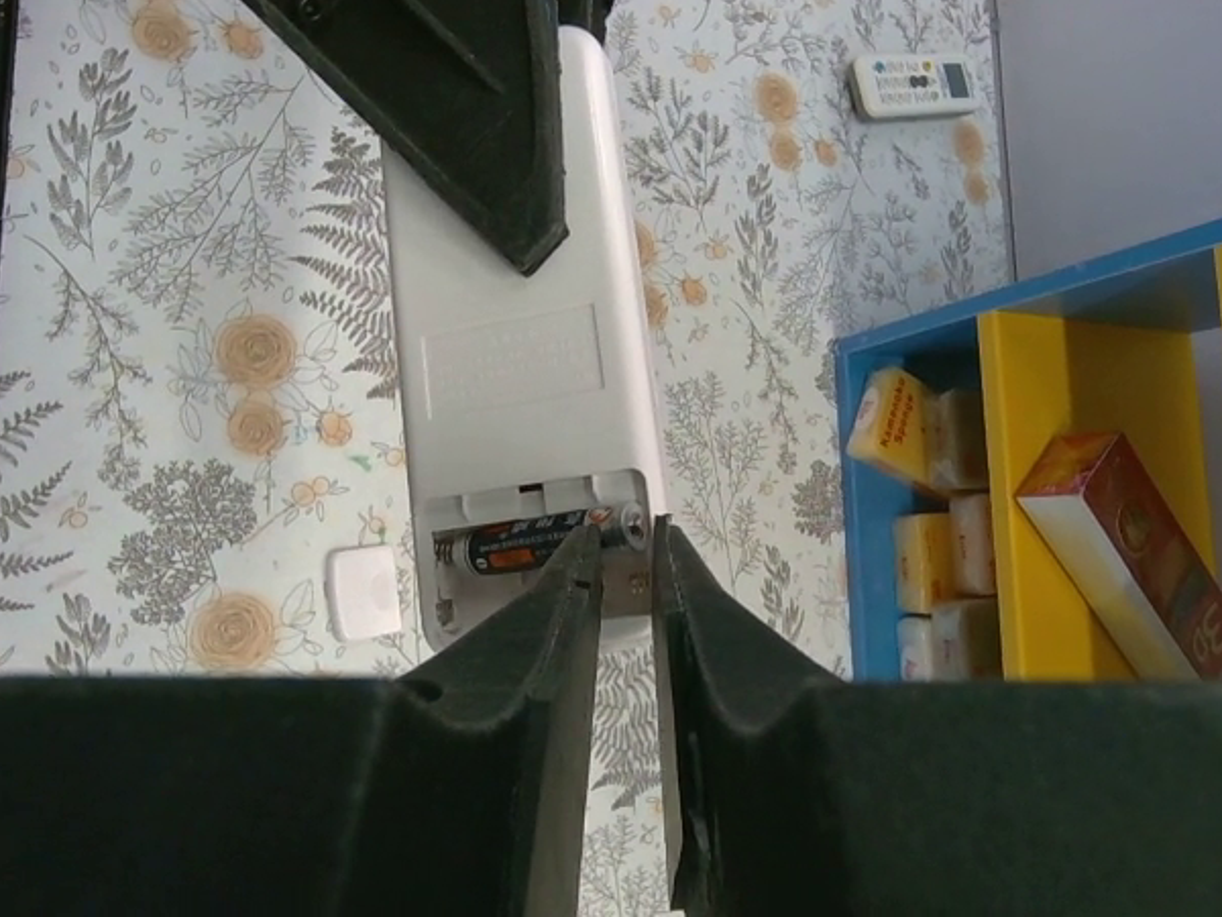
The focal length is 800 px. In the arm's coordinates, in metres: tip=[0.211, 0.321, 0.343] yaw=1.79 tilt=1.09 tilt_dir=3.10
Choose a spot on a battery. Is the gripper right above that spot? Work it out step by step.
Battery: at (504, 549)
Going straight down, the gripper lands at: (613, 540)
Error right in the picture ≈ -0.017 m
Error up in the picture ≈ -0.001 m
Picture right, in the arm's axes = (cos(yaw), sin(yaw)) = (cos(1.79), sin(1.79)) = (-0.217, 0.976)
Picture up, in the arm's axes = (-sin(yaw), cos(yaw)) = (-0.976, -0.217)
Move = error right · picture right + error up · picture up = -0.017 · (-0.217, 0.976) + (-0.001) · (-0.976, -0.217) = (0.005, -0.016) m
New position = tip + move = (0.211, 0.321) + (0.005, -0.016) = (0.216, 0.305) m
Length of the move = √(0.005² + (-0.016)²) = 0.017 m
Lined up (within 0.02 m)? 0.017 < 0.02, so yes
